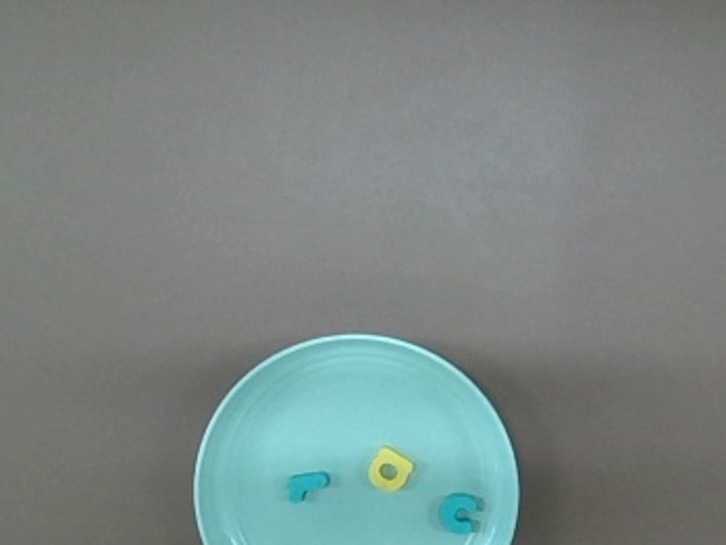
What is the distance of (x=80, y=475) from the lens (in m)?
0.526

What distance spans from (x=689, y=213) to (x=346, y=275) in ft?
0.712

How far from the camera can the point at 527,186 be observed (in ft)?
1.627

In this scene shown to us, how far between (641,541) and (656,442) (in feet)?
0.216

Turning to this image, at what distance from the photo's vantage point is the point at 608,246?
1.617 ft

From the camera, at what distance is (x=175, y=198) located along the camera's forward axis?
515mm

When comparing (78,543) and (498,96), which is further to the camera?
(78,543)

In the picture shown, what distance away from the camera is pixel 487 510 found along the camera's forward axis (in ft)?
1.619

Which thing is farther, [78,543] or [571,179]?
[78,543]

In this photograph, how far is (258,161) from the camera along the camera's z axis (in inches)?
20.08

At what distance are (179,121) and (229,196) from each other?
55 millimetres

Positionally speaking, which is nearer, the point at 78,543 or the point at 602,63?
the point at 602,63

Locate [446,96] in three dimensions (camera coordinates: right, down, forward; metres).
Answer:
(0.052, -0.108, 0.499)

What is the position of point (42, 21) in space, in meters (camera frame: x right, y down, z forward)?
(-0.196, -0.153, 0.518)

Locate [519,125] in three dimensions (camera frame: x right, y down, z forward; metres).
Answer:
(0.097, -0.090, 0.495)

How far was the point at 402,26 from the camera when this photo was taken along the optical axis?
19.68 inches

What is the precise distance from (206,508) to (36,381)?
13.8cm

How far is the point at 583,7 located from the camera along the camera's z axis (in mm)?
490

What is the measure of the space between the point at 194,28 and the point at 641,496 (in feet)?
1.329

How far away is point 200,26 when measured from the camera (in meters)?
0.510

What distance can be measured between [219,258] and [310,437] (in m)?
0.126
